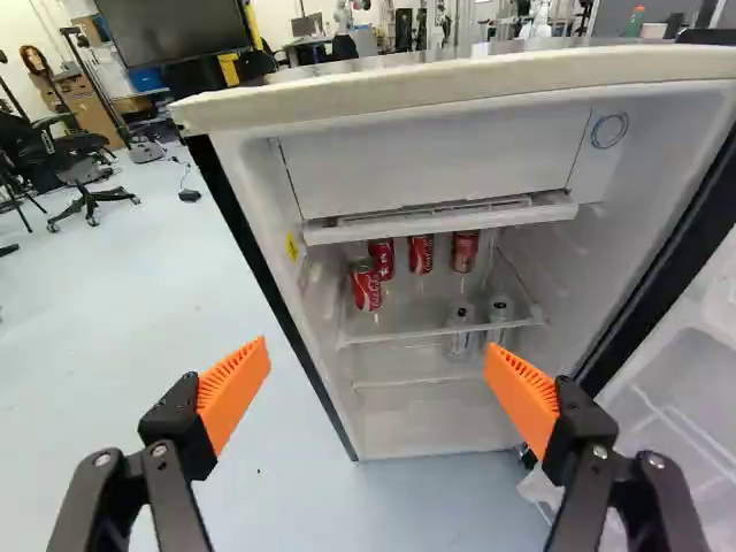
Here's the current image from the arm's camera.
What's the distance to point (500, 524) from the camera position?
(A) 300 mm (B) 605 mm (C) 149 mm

B

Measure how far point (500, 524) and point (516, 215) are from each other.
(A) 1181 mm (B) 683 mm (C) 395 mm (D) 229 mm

B

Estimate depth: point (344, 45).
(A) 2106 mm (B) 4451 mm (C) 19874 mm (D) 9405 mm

B

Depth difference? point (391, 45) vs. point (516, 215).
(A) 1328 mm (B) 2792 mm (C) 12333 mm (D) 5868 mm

D

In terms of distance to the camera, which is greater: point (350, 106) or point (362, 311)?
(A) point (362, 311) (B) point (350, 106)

A

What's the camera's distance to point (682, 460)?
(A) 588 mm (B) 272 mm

B

